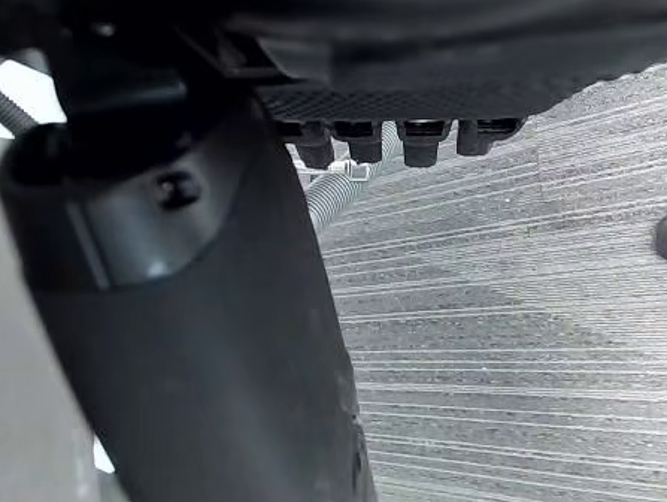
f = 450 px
Between point (282, 401) and point (530, 377), which is nearer the lens? Reply in plain English.
Answer:
In the depth comparison of point (530, 377) and point (282, 401), the closer one is point (282, 401).
What is the depth value of point (514, 199) in cm? Reply in plain English.
Answer:
The estimated depth of point (514, 199) from the camera is 57.5 cm.
From point (323, 404), how far is point (514, 199) in cm? Reply in plain English.
Answer:
Straight-line distance, point (323, 404) to point (514, 199): 56.8 cm.
